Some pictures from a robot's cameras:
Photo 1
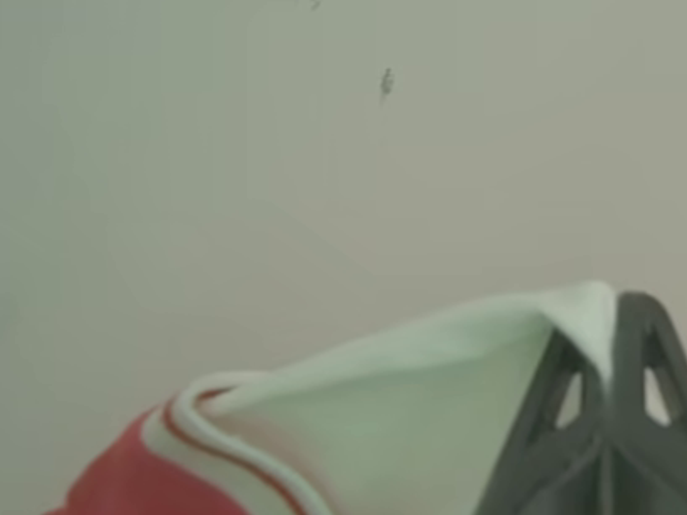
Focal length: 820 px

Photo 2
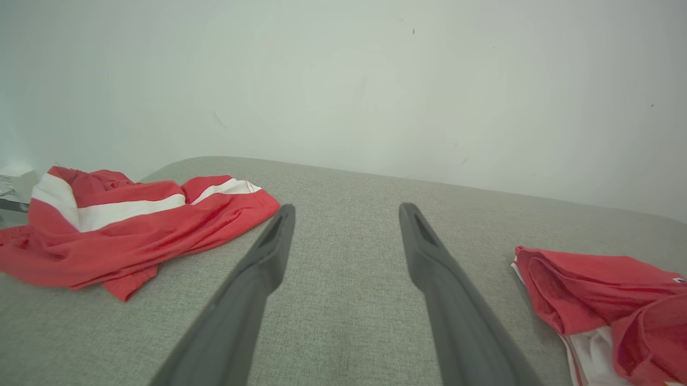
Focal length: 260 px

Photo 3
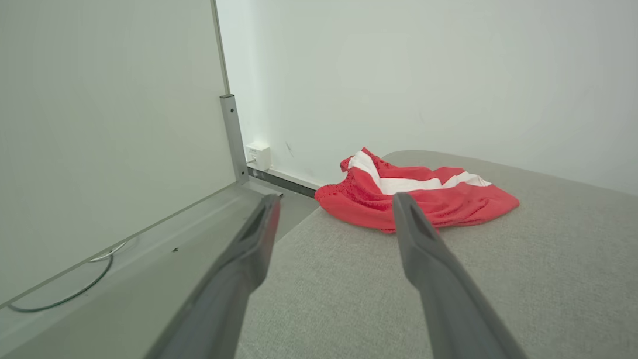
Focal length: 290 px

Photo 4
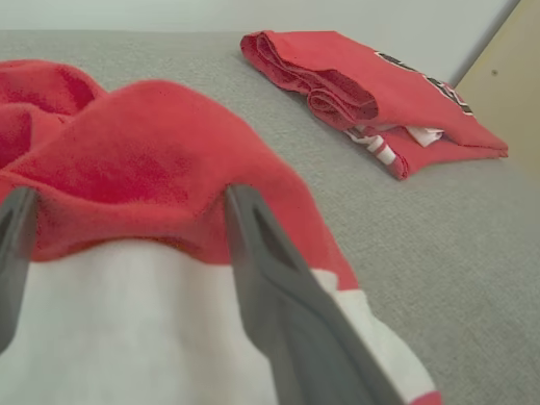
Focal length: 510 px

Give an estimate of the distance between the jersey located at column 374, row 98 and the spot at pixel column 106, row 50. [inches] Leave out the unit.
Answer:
7.3
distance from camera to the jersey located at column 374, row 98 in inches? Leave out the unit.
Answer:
14.2
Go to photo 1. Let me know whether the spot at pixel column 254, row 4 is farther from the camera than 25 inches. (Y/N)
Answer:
N.
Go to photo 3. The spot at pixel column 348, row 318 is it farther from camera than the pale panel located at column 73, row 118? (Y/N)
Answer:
N.
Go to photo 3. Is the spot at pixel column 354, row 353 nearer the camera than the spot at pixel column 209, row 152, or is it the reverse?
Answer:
spot at pixel column 354, row 353
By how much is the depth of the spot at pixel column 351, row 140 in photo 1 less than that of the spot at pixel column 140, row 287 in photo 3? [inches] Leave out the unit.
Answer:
17.8
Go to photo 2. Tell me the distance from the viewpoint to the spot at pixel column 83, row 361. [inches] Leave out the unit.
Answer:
6.4
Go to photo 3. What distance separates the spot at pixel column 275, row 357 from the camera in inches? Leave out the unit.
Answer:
9.0
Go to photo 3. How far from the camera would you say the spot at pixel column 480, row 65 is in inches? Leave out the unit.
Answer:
23.9
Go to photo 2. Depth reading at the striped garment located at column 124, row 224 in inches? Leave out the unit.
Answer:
8.9
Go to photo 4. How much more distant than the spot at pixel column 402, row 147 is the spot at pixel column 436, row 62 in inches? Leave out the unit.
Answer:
33.1
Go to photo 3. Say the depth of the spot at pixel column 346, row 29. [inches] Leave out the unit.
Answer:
29.9
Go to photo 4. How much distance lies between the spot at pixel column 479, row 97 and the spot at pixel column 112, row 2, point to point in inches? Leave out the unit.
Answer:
38.0
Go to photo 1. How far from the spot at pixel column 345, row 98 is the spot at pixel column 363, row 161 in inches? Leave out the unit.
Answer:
0.9
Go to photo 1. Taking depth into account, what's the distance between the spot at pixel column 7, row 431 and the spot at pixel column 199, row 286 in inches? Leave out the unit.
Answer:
3.1
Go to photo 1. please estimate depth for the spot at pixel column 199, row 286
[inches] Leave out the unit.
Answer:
11.6
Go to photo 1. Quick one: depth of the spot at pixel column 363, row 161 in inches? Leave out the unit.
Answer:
11.3
